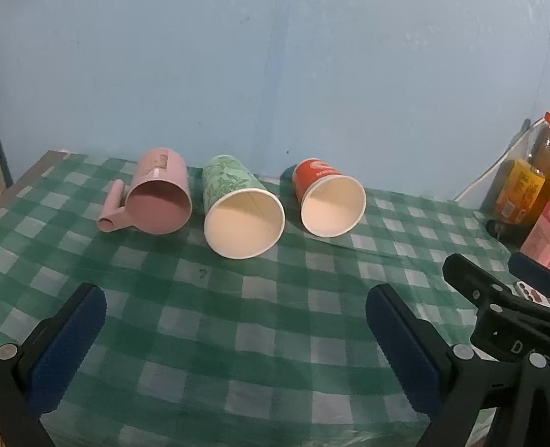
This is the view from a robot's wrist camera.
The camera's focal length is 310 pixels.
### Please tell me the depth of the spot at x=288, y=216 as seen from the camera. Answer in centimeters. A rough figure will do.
About 43 centimeters.

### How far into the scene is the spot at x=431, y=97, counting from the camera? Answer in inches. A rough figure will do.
About 18 inches.

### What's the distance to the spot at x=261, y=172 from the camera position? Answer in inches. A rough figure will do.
About 20 inches.

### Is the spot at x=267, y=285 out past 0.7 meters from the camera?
No.

